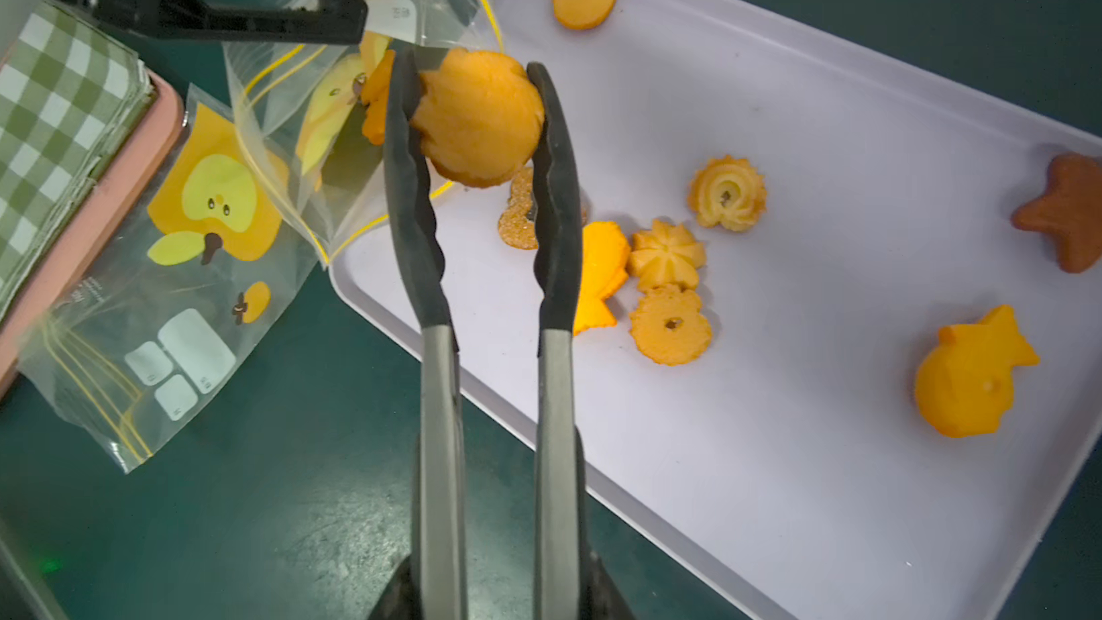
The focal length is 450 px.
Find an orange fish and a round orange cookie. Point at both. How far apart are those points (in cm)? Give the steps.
Orange fish: at (966, 380), depth ~ 20.7 cm
Round orange cookie: at (480, 117), depth ~ 11.5 cm
Gap in the image plane ~ 23.2 cm
Depth gap = 20.7 - 11.5 = 9.2 cm
Straight-line distance = sqrt(gap in the image plane**2 + depth gap**2) = sqrt(23.2**2 + 9.2**2) = 25.0 cm
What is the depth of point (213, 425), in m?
0.31
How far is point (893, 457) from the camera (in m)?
0.22
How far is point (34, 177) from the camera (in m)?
0.38
